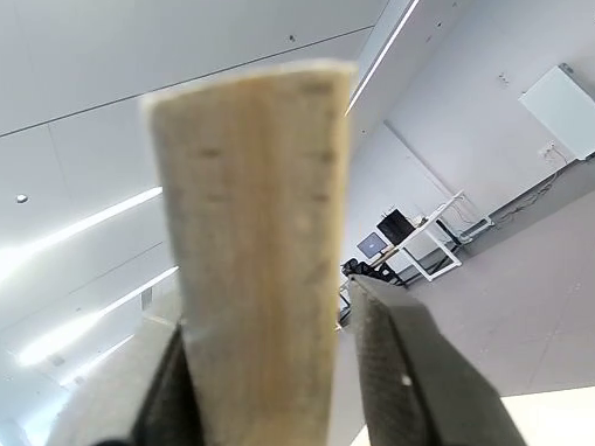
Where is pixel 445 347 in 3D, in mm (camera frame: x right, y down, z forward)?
(27, 23, 63)

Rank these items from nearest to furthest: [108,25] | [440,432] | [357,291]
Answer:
1. [440,432]
2. [357,291]
3. [108,25]

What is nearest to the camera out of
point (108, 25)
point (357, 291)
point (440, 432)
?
point (440, 432)

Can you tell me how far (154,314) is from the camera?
68 mm

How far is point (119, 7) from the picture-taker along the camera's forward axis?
1.81 metres

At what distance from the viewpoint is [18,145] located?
1959 millimetres

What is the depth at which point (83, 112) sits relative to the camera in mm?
2092

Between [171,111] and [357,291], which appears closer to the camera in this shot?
[171,111]

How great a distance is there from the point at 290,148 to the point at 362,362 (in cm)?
5.1

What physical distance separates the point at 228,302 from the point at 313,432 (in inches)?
1.30

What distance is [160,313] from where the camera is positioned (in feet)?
0.22

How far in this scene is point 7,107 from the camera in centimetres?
178.3

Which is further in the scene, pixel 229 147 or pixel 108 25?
pixel 108 25

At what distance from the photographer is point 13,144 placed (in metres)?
1.94

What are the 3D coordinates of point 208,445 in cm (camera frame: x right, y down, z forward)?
(-1.7, 4.3, 6.5)

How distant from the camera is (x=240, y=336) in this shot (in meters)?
0.06

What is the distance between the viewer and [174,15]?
201.6 cm

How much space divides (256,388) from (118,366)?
24mm

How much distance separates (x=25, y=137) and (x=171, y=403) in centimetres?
243.4

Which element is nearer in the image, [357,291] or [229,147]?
[229,147]

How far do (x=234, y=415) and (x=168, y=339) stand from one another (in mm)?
19

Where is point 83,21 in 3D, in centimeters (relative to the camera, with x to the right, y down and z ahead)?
(-99.3, -92.9, 173.7)
